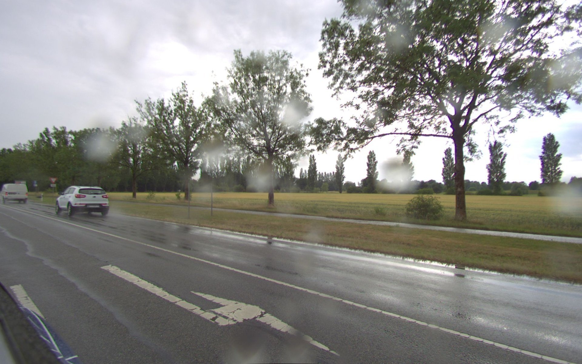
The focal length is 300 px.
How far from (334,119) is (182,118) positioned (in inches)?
800

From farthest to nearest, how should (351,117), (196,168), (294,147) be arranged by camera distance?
1. (196,168)
2. (294,147)
3. (351,117)

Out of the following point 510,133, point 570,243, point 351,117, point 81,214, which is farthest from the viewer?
point 510,133

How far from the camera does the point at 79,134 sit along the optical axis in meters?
60.0

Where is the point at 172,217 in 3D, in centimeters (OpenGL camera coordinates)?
(-670, -211, -1786)

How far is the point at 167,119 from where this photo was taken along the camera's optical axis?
29579mm

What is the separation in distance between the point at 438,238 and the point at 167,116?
27961 millimetres

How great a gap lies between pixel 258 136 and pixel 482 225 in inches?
666

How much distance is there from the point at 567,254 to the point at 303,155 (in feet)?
60.0

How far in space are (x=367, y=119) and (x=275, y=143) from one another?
10.3 metres

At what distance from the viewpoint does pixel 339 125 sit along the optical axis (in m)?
17.5

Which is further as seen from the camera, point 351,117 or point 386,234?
point 351,117

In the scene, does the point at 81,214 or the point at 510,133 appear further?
the point at 510,133

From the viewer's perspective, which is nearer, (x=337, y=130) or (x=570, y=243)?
(x=570, y=243)

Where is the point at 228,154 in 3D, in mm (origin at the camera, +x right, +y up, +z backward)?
(-4650, 2050, -24154)

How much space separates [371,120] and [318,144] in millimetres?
3065

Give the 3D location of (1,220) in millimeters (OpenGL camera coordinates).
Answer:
(-13475, -1813, -14271)

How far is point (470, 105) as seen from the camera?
44.3ft

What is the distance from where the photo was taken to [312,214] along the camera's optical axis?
20128mm

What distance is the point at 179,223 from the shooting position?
13.8 metres

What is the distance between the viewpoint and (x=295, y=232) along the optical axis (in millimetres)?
11682

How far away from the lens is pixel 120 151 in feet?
128

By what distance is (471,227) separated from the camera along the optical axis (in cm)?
1334
